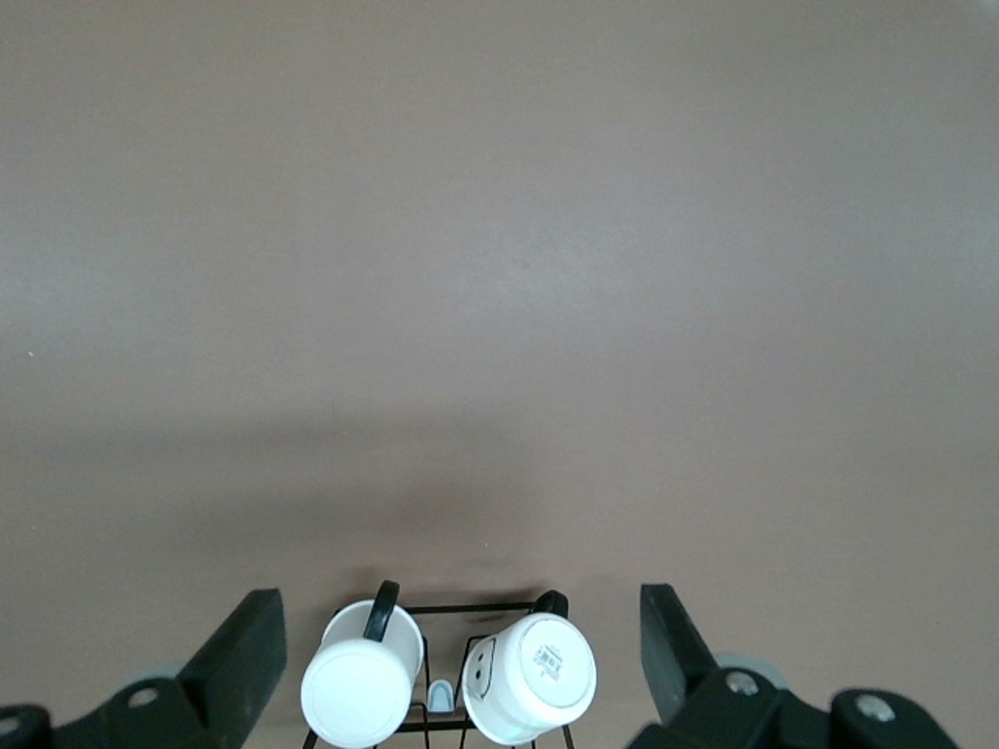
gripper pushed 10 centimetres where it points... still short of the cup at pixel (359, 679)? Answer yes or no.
yes

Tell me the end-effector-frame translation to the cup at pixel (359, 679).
left by 9.7 centimetres; down by 20.7 centimetres; forward by 27.8 centimetres

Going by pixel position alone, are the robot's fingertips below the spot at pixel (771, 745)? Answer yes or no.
no

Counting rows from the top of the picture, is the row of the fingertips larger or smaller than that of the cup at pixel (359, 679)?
smaller

